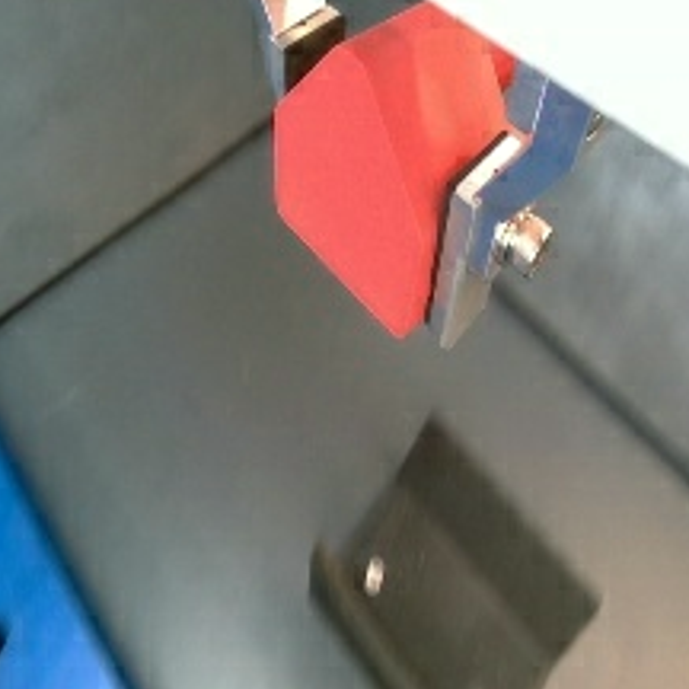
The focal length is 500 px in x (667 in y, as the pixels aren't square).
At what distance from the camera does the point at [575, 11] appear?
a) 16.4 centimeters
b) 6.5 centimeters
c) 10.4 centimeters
b)
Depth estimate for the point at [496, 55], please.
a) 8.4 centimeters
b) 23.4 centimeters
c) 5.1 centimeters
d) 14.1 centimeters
d)
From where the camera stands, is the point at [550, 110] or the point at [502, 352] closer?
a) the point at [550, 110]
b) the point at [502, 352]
a)
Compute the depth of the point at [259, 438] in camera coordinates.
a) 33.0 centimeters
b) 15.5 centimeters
a)
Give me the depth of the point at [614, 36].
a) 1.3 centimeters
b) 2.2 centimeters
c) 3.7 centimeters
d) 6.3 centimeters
d)
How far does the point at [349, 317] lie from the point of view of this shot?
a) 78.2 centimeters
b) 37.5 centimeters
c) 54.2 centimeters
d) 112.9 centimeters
b)
